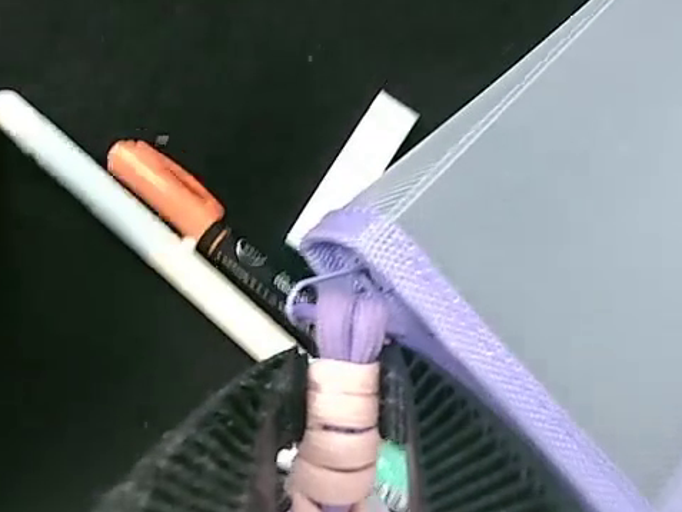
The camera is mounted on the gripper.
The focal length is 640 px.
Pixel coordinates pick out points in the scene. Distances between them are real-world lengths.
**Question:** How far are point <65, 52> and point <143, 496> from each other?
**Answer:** roughly 20.8cm

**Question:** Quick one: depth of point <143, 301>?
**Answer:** roughly 23.6cm

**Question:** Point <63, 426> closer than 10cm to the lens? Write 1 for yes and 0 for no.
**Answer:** 0

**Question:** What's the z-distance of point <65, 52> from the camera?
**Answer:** roughly 25.1cm

